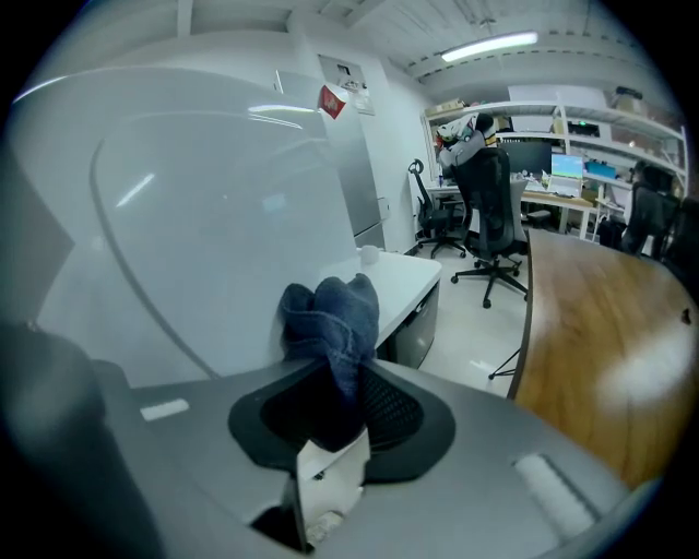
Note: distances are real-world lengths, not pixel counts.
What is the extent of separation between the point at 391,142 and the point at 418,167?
18.03 inches

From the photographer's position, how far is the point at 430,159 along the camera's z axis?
7.070 ft

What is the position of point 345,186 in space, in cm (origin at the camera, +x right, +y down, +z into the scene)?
(-1.1, -46.4, 76.5)

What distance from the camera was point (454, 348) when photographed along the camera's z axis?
863 millimetres

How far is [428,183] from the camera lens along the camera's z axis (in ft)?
7.173

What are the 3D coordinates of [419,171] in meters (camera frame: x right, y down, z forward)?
(0.777, -1.151, 1.519)

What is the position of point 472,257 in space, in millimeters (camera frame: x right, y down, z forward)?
(1426, -245, 1624)

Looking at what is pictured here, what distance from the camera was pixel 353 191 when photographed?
2.678 feet

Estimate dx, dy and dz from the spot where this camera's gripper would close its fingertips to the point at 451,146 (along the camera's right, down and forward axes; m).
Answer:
(0.610, -0.820, 0.608)

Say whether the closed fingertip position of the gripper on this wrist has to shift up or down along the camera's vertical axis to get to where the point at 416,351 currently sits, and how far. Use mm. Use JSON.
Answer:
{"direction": "down", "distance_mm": 275}

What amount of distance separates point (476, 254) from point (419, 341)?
84.6cm

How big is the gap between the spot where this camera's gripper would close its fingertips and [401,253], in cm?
185.8

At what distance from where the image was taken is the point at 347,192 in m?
0.784

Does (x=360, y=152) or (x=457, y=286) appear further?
(x=457, y=286)

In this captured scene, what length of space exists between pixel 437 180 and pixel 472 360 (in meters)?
2.531

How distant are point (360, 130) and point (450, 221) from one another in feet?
4.361

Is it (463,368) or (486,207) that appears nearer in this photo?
(463,368)

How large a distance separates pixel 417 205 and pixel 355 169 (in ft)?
5.077

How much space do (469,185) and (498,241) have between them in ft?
1.405

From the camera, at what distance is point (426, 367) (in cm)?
82.4

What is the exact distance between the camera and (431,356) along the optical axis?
87.1 cm

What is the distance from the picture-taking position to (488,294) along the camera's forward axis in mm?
1053

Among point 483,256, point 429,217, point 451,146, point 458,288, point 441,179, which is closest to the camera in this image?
point 451,146

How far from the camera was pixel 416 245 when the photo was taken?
2.043 m

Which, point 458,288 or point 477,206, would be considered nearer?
point 477,206

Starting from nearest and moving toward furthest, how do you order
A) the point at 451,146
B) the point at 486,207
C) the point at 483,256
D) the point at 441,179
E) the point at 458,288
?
the point at 451,146, the point at 486,207, the point at 483,256, the point at 458,288, the point at 441,179
